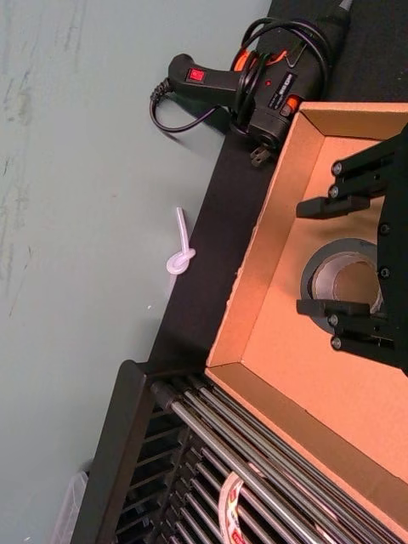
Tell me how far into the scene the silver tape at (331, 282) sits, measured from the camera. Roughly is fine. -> 22 cm, roughly.
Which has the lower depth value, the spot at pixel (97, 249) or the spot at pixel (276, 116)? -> Closer: the spot at pixel (276, 116)
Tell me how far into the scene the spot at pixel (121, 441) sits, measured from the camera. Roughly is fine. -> Maybe 24 cm.
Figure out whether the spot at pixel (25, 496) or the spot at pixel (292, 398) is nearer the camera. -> The spot at pixel (292, 398) sits closer.
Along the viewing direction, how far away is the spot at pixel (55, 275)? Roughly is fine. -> 27 cm or so.
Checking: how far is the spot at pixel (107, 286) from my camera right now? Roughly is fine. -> I'd say 30 cm.
